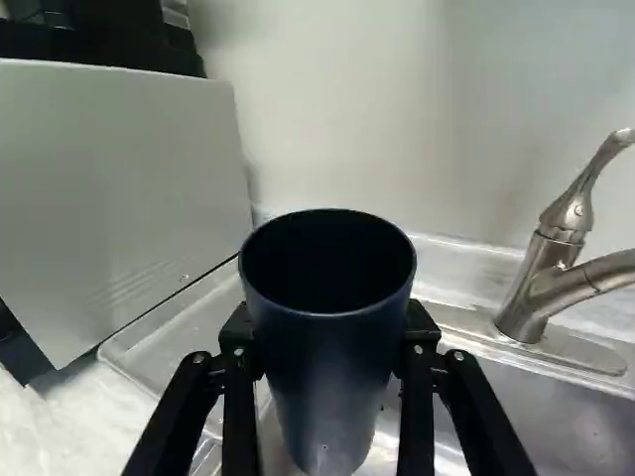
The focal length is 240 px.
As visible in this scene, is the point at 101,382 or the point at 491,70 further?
the point at 491,70

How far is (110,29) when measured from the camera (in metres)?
0.254

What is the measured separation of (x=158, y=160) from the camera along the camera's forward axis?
0.304 metres

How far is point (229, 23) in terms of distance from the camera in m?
0.409

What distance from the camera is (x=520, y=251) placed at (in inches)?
14.63

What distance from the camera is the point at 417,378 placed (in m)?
0.108

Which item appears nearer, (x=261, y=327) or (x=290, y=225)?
(x=261, y=327)

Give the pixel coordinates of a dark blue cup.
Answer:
(330, 338)

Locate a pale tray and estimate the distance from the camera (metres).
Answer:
(163, 332), 0.336 metres

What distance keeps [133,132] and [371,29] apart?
34.8 cm

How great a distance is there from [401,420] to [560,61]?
43.0 cm

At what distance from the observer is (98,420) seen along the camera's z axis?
23.0cm

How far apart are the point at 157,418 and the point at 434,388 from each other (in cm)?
12.0

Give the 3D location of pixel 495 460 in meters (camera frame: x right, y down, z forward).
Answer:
(0.058, 0.073, 0.078)

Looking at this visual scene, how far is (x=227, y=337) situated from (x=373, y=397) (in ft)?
0.259

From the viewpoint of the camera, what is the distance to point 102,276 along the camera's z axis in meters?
0.273

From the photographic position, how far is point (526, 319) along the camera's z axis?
0.293m

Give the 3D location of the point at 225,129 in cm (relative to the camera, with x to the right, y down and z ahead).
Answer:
(-16.8, -19.5, 39.1)

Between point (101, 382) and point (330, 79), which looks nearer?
point (101, 382)
